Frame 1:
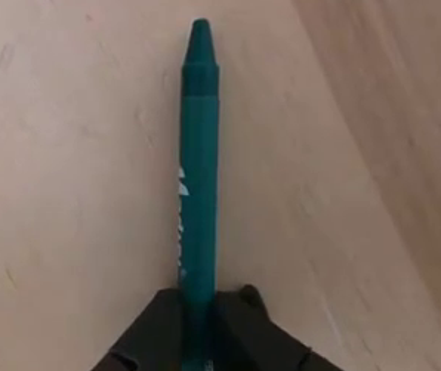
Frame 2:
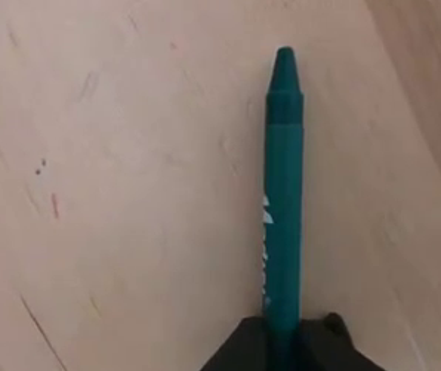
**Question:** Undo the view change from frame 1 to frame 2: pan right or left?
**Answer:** right

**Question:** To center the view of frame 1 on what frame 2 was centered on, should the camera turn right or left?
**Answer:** left

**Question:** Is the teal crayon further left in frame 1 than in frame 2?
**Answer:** yes

